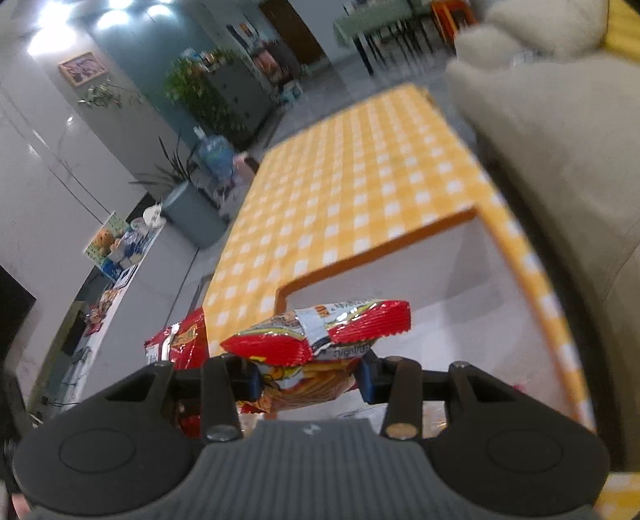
(1) What's the range from the camera to the table seen at (x=359, y=180)? Report lengths in feet. Format: JSON
Solution: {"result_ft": 1.9}
(2) Order the point at (x=222, y=185) and the point at (x=332, y=357) by distance to the camera: which is closest? Format: JSON
Solution: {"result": "point at (x=332, y=357)"}
(3) Need to know the nearer one: the point at (x=470, y=156) or the point at (x=85, y=351). Format: JSON
Solution: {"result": "point at (x=470, y=156)"}
(4) Which one's nearer, the point at (x=230, y=72) or the point at (x=395, y=78)? Format: JSON
Solution: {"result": "point at (x=395, y=78)"}
(5) How far from the camera would you say the point at (x=122, y=257) is? Report lengths in feet. Format: JSON
Solution: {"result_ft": 5.0}
